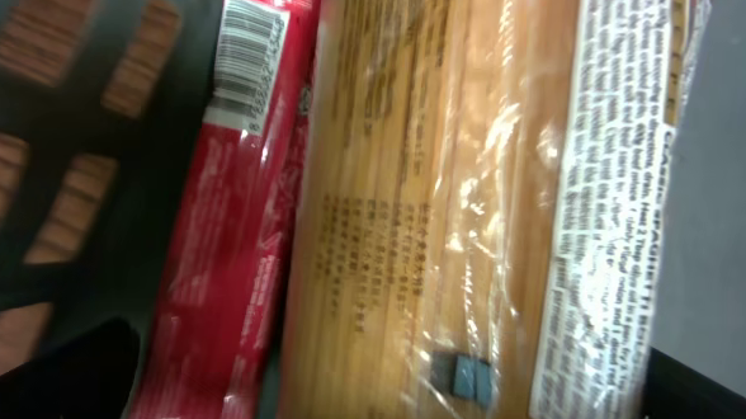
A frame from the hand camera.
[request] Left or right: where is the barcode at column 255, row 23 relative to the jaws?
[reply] Left, that's it.
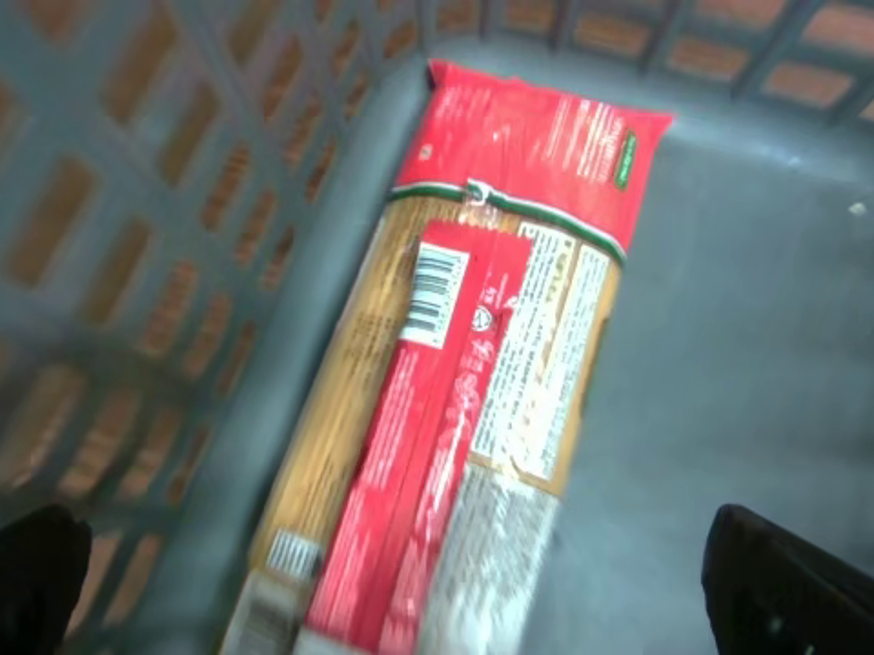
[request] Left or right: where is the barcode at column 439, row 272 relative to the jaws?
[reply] Right, that's it.
